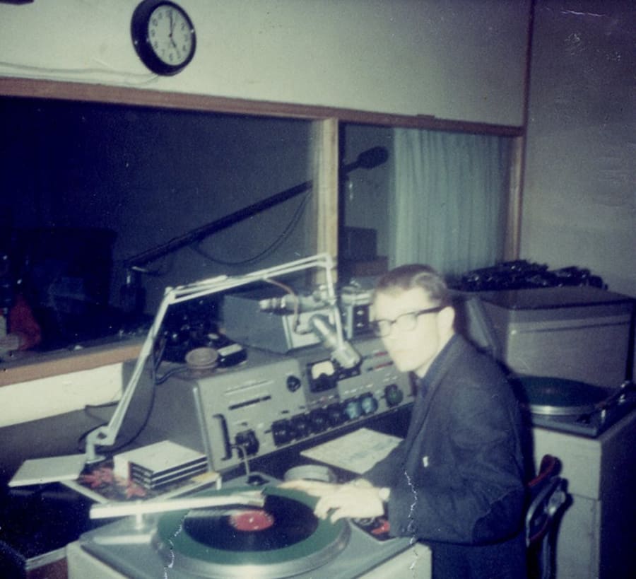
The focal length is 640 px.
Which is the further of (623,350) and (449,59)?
(449,59)

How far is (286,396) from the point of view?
193 centimetres

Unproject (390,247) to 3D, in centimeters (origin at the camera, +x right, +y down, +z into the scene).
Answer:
(38, -22, 336)

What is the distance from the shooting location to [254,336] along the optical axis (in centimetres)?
215

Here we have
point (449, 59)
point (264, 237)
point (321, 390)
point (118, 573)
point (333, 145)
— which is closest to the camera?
point (118, 573)

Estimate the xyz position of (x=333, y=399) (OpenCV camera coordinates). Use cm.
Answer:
(5, 35, 205)

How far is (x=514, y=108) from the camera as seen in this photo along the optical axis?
3816mm

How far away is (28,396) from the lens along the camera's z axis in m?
2.09

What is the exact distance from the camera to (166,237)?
225 inches

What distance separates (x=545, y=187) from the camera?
3.86m

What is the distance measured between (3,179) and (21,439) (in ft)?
16.2

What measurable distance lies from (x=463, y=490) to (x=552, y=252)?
278 centimetres

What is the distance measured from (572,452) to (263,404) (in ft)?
3.45

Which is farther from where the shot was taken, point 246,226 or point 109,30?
point 246,226

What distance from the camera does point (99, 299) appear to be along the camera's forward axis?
309 centimetres

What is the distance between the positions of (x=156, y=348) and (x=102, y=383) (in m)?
0.38

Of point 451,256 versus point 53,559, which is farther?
point 451,256

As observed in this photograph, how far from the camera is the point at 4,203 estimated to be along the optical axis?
6254 millimetres

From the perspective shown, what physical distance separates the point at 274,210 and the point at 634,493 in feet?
10.2

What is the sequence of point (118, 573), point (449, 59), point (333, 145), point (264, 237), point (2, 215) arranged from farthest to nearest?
1. point (2, 215)
2. point (264, 237)
3. point (449, 59)
4. point (333, 145)
5. point (118, 573)

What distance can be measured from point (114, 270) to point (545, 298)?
446cm

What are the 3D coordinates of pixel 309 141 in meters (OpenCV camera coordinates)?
(-0.04, -0.66, 2.87)

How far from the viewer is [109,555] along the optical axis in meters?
1.27
